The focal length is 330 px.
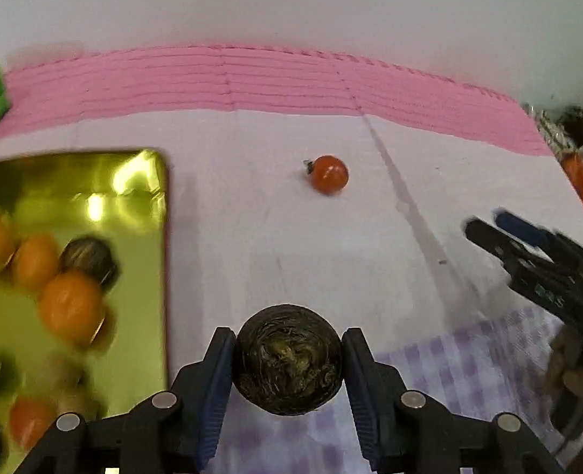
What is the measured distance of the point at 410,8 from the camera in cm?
38.7

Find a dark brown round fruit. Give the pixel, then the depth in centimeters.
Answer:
(289, 363), 9.7 centimeters

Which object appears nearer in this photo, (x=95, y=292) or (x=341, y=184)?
(x=95, y=292)

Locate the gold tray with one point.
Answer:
[141,263]

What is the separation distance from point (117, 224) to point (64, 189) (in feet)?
0.183

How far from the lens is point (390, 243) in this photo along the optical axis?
0.273 meters

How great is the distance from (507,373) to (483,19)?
54.2cm

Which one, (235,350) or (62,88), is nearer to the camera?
(235,350)

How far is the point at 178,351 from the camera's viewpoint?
0.186m

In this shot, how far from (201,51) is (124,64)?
9.9cm

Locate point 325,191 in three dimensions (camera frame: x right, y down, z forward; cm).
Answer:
(2.9, -3.9, 28.0)

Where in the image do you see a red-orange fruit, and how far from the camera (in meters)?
(328, 174), 0.270 meters

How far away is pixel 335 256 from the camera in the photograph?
0.251 m

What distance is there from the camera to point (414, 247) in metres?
0.278

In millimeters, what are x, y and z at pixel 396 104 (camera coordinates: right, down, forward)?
(141, -178, 406)

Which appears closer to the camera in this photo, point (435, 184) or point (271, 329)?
point (271, 329)

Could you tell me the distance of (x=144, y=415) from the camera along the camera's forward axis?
66mm

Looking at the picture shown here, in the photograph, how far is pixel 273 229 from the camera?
0.822 feet

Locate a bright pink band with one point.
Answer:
(265, 80)

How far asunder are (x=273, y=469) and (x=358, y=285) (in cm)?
14.3

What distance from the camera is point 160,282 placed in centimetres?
20.6
